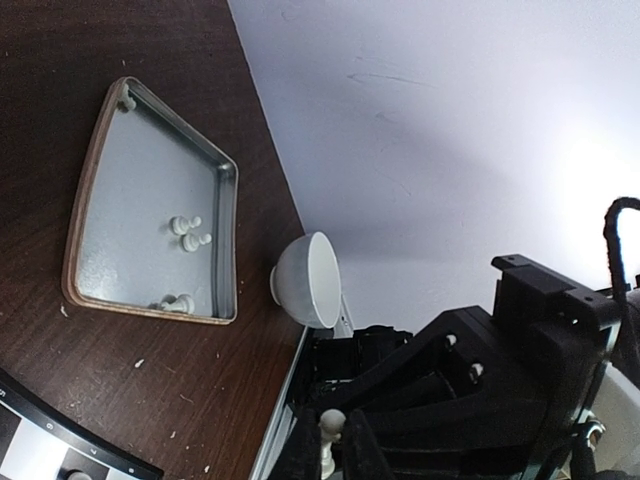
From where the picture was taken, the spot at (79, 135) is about 6.8 in away.
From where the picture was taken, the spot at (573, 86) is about 15.8 in away.
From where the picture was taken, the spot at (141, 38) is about 9.0 in away.
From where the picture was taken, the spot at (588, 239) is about 20.6 in away.
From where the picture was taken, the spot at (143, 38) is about 9.1 in away.
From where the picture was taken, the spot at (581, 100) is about 16.1 in away.
